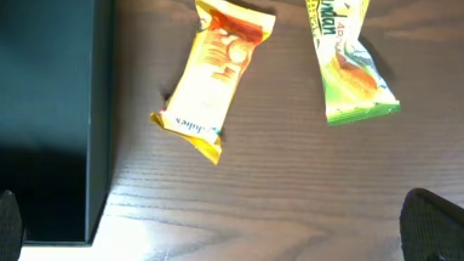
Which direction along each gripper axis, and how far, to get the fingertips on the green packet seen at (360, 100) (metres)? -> Using the gripper's own axes, the move from the fingertips to the green packet seen at (360, 100) is 0.121 m to the right, 0.075 m down and 0.202 m forward.
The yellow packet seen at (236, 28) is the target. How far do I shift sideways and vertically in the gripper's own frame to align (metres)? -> You'd move 0.023 m to the right and 0.021 m down.
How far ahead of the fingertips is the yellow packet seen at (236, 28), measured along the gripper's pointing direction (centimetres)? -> Around 21.7 cm forward.
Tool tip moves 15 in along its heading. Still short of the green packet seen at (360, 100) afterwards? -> nope
